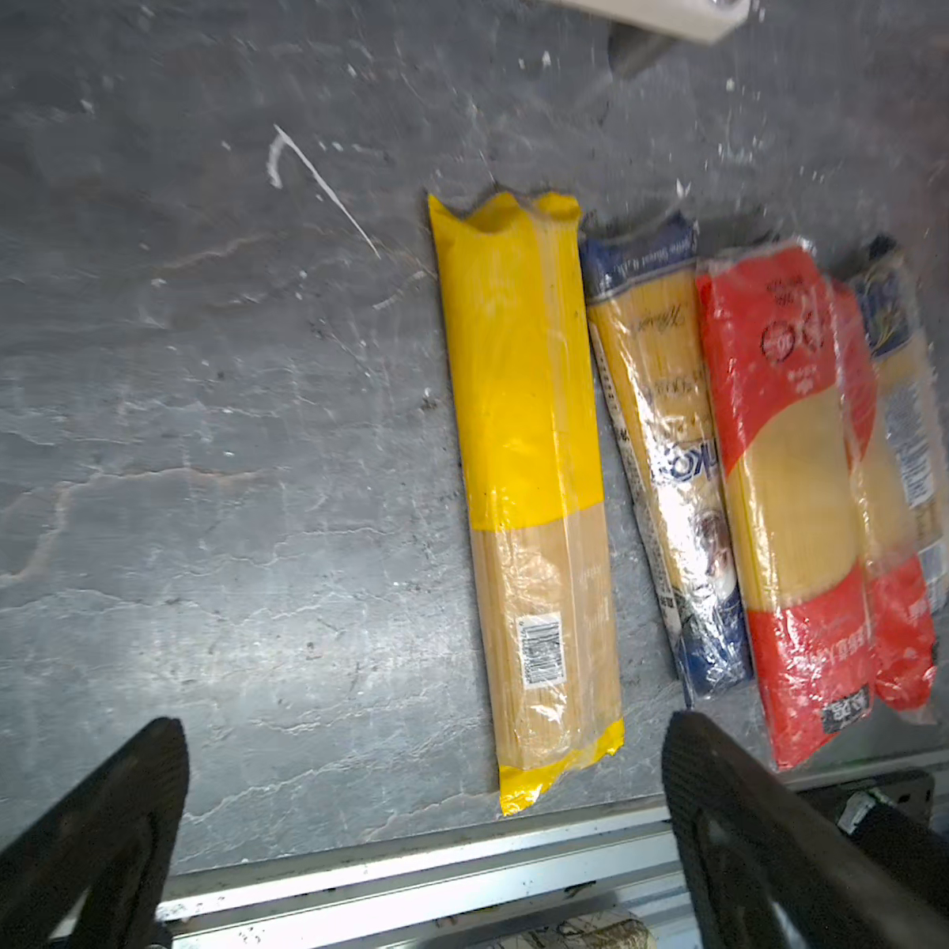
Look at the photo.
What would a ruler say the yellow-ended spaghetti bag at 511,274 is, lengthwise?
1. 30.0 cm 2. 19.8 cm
1

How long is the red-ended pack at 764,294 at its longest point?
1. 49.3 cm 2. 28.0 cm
2

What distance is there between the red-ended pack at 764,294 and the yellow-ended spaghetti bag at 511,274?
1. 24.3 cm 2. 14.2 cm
2

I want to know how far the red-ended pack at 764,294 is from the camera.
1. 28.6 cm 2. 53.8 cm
1

